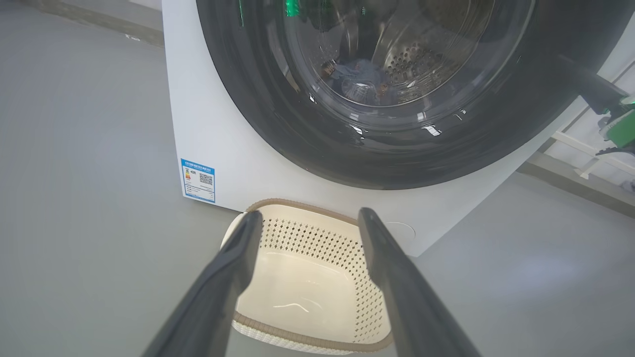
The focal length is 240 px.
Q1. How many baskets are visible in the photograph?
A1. There is one basket visible.

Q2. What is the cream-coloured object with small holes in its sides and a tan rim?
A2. It is an open basket.

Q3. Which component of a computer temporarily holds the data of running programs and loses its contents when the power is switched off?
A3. Random-access memory (RAM)

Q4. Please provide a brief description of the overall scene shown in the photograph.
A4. A white front-loading washing machine with a dark, round door stands on a grey floor. An empty cream basket with perforated sides rests on the floor before it, and two dark gripper fingers extend into view from the bottom edge.

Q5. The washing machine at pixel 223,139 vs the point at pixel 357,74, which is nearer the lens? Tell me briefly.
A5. The point at pixel 357,74, it seems.

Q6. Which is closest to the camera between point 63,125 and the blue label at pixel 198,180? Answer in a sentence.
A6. The blue label at pixel 198,180 is nearer.

